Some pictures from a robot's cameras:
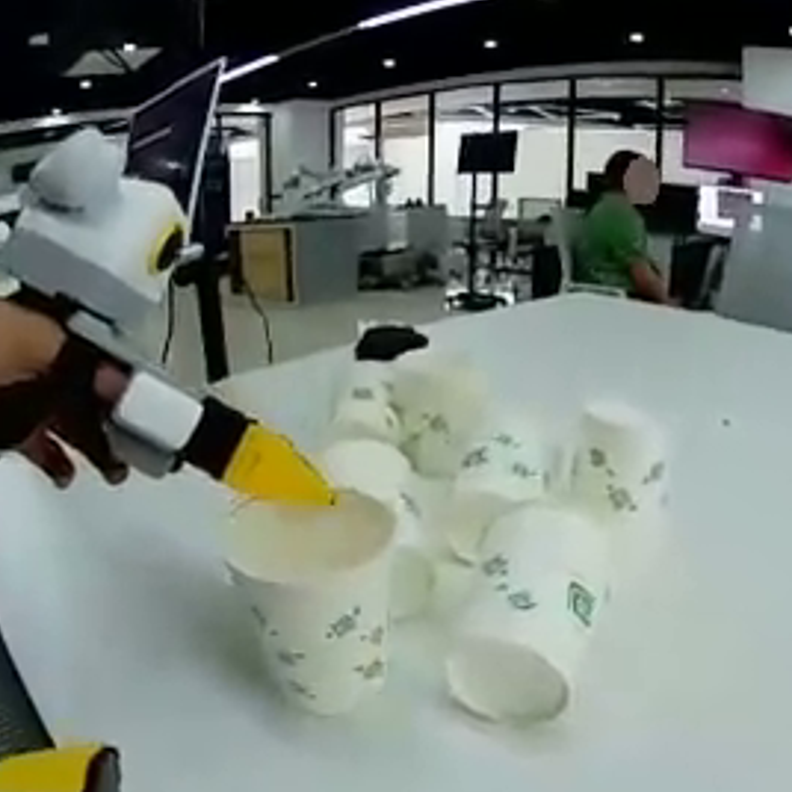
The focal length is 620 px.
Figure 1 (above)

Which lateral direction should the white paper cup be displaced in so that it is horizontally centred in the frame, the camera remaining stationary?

Left.

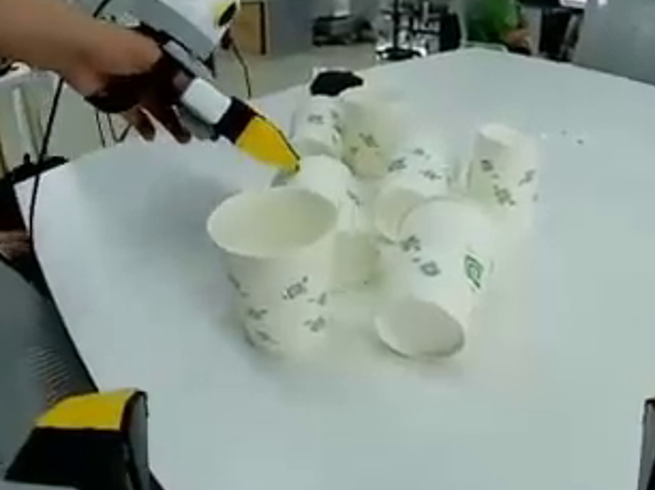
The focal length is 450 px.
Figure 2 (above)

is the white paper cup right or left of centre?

Right.

